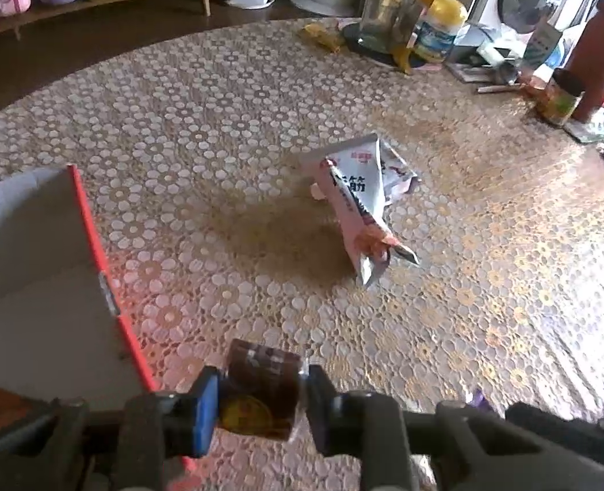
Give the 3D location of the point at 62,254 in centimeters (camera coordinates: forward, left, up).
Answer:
(29.9, 18.7, -0.5)

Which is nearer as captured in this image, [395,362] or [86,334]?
[86,334]

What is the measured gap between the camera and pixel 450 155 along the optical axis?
1.619ft

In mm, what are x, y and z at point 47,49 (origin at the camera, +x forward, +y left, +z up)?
(1271, 922, 755)

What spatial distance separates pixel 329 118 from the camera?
1.598ft

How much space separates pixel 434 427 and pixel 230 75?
1.635 feet

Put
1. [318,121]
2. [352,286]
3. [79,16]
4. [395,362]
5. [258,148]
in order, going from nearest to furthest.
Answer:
1. [395,362]
2. [352,286]
3. [258,148]
4. [318,121]
5. [79,16]

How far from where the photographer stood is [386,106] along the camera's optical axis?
1.719 feet

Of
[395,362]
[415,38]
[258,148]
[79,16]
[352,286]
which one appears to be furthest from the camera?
[79,16]

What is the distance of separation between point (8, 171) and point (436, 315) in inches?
17.31

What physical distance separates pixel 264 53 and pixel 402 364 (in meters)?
0.439

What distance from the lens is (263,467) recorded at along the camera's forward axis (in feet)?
0.860

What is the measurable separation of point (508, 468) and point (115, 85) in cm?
53.3

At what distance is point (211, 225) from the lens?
14.52 inches

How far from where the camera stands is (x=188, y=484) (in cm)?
23.8

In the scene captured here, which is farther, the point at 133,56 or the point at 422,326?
the point at 133,56

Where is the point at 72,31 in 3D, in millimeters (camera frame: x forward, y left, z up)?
(1342, 862, 851)

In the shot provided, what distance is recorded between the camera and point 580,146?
1.978ft

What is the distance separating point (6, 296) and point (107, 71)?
0.328 meters

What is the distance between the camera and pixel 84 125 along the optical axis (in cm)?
41.6

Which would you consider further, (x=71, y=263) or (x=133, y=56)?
(x=133, y=56)

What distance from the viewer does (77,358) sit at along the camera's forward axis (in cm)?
27.6

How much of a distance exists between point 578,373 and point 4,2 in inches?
70.31
